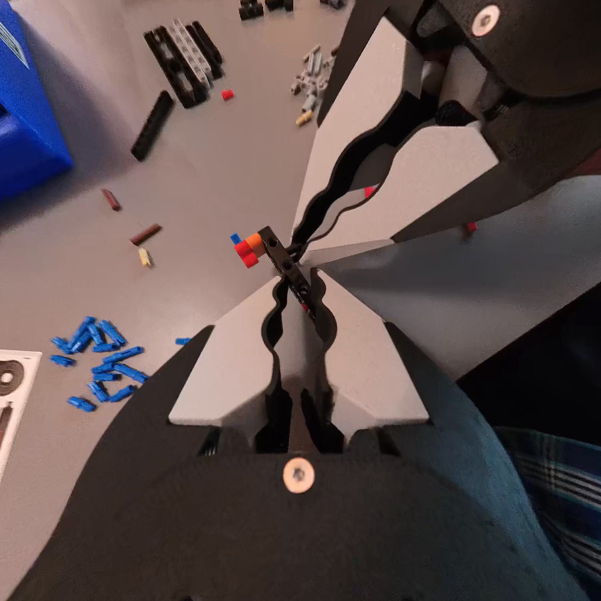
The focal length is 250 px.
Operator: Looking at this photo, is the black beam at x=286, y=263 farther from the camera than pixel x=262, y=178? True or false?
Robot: false
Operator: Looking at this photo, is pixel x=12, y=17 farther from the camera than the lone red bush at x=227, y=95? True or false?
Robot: true
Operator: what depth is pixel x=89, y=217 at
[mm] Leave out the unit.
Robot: 206
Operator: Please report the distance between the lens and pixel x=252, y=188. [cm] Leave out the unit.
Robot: 20.4
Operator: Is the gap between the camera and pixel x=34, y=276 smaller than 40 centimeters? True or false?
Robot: true
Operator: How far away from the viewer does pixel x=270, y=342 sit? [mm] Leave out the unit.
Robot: 102
